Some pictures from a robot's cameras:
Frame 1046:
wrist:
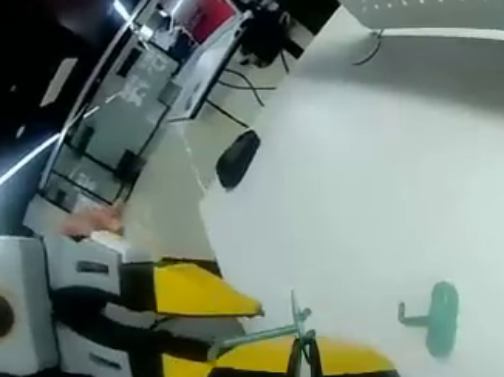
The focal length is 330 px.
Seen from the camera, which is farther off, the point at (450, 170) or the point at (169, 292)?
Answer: point at (450, 170)
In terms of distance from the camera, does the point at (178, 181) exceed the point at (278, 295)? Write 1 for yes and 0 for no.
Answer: 1
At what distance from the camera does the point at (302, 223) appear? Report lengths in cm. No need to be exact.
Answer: 33
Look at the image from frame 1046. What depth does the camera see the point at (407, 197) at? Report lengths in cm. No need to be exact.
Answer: 23
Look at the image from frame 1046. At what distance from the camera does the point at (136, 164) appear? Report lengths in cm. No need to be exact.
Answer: 570
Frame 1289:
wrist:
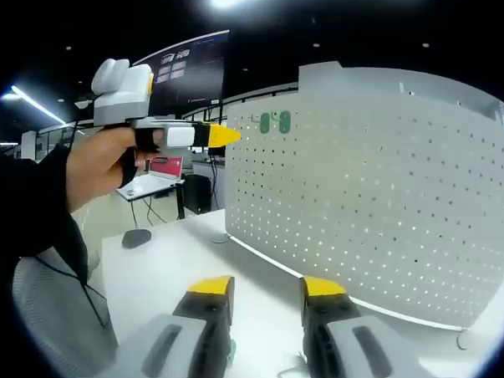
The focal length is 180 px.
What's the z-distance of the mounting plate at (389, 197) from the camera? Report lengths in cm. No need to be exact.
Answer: 20
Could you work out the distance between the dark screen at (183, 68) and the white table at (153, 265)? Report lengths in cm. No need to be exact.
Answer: 72
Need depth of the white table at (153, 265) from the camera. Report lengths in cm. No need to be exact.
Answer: 35
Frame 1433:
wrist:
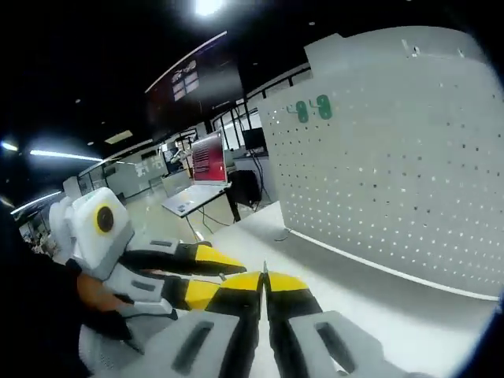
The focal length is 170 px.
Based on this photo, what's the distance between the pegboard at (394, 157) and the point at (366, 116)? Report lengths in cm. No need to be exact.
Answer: 7
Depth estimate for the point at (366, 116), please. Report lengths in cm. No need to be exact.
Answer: 19
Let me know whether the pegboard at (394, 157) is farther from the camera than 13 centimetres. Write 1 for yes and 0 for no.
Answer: 1
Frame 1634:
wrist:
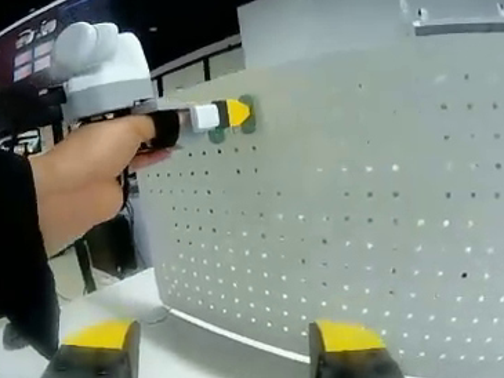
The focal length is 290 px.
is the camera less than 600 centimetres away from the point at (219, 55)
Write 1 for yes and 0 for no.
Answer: 1
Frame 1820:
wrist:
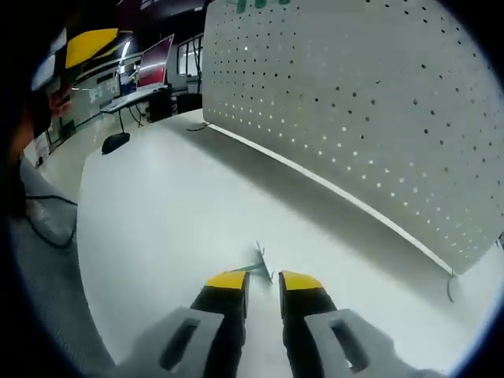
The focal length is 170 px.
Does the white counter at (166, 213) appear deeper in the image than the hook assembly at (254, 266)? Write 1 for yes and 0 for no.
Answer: 1
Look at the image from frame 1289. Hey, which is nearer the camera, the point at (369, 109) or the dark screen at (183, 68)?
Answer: point at (369, 109)
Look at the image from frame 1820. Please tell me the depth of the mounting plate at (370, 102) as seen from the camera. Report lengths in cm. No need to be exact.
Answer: 15
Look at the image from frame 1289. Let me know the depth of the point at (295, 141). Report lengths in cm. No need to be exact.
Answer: 31
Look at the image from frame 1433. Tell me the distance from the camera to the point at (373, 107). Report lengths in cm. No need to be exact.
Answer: 18
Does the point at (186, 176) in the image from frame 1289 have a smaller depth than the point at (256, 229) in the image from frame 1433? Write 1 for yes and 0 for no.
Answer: 0
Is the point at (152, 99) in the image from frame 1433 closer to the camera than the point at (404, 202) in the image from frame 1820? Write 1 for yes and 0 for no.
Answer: 0
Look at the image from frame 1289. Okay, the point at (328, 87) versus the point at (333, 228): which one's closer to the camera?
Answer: point at (333, 228)
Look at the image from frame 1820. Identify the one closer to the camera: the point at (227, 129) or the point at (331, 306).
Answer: point at (331, 306)
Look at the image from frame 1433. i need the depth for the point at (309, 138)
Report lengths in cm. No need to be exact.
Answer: 30
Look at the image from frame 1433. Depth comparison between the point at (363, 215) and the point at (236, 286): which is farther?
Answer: point at (363, 215)
